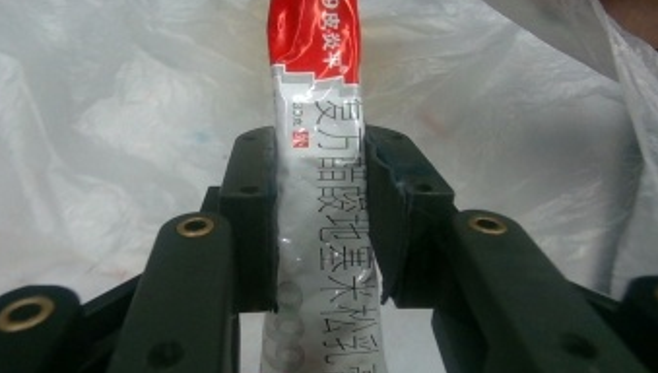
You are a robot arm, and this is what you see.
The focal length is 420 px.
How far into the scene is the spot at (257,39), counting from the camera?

The camera is 11.7 inches from the spot at (257,39).

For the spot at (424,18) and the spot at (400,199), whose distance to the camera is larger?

The spot at (424,18) is further away.

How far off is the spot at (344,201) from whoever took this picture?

Around 3.9 inches.

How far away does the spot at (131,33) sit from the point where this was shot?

The depth is 11.0 inches.

